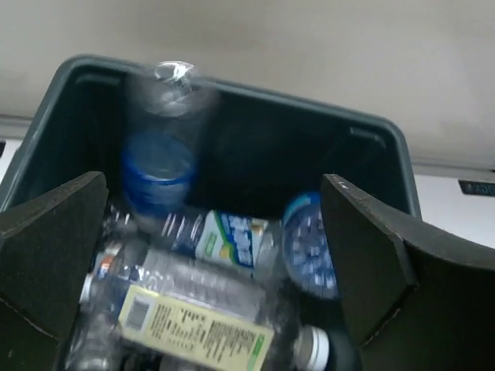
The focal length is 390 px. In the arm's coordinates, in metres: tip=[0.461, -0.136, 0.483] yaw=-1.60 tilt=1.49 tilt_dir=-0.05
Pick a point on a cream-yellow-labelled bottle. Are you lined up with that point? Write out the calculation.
Cream-yellow-labelled bottle: at (198, 327)
Where the gripper would land if lowered vertically: (157, 305)
Gap right in the picture ≈ 0.039 m
Gap up in the picture ≈ -0.016 m
Picture right, in the arm's axes = (cos(yaw), sin(yaw)) = (cos(-1.60), sin(-1.60)) = (-0.029, -1.000)
Picture up, in the arm's axes = (-sin(yaw), cos(yaw)) = (1.000, -0.029)
Move = gap right × picture right + gap up × picture up = 0.039 × (-0.029, -1.000) + (-0.016) × (1.000, -0.029) = (-0.017, -0.039) m
Target = tip + move = (0.461, -0.136) + (-0.017, -0.039) = (0.444, -0.175) m
Length of the move = √((-0.017)² + (-0.039)²) = 0.043 m
Lined up (within 0.02 m)? 0.043 ≥ 0.02, so no
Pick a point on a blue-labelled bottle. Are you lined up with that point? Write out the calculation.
Blue-labelled bottle: at (158, 165)
Where the gripper would land if lowered vertically: (157, 305)
Gap right in the picture ≈ -0.014 m
Gap up in the picture ≈ 0.124 m
Picture right, in the arm's axes = (cos(yaw), sin(yaw)) = (cos(-1.60), sin(-1.60)) = (-0.029, -1.000)
Picture up, in the arm's axes = (-sin(yaw), cos(yaw)) = (1.000, -0.029)
Move = gap right × picture right + gap up × picture up = -0.014 × (-0.029, -1.000) + 0.124 × (1.000, -0.029) = (0.124, 0.010) m
Target = tip + move = (0.461, -0.136) + (0.124, 0.010) = (0.585, -0.126) m
Length of the move = √(0.124² + 0.010²) = 0.124 m
Lined up (within 0.02 m)? 0.124 ≥ 0.02, so no
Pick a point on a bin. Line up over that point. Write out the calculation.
Bin: at (311, 109)
Where the gripper would land if lowered vertically: (157, 305)
Gap right in the picture ≈ 0.116 m
Gap up in the picture ≈ 0.153 m
Picture right, in the arm's axes = (cos(yaw), sin(yaw)) = (cos(-1.60), sin(-1.60)) = (-0.029, -1.000)
Picture up, in the arm's axes = (-sin(yaw), cos(yaw)) = (1.000, -0.029)
Move = gap right × picture right + gap up × picture up = 0.116 × (-0.029, -1.000) + 0.153 × (1.000, -0.029) = (0.150, -0.120) m
Target = tip + move = (0.461, -0.136) + (0.150, -0.120) = (0.611, -0.256) m
Length of the move = √(0.150² + (-0.120)²) = 0.192 m
Lined up already (within 0.02 m)? 0.192 ≥ 0.02, so no
